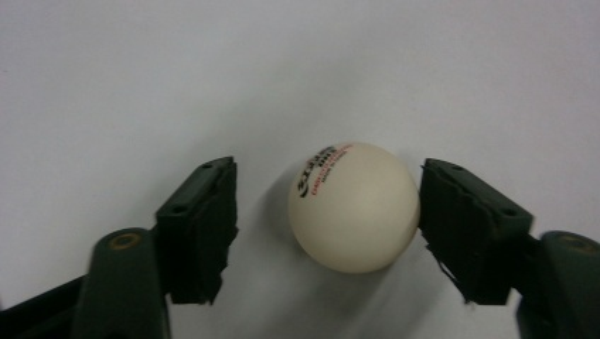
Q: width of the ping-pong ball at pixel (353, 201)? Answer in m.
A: 0.036 metres
